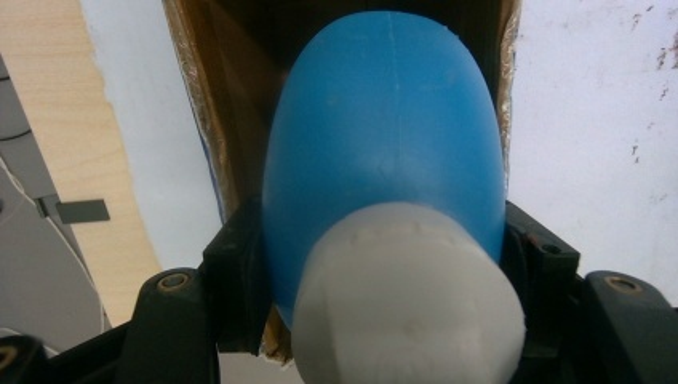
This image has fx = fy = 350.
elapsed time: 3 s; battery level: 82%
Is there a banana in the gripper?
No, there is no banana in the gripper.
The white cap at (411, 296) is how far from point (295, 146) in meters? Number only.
0.039
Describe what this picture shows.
A black gripper holds a blue plastic container with a whitish cap above an open cardboard box.
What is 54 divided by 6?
54 divided by 6 is 9.
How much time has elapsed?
3 seconds have elapsed.
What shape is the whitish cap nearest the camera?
The cap is round, like a short cylinder.
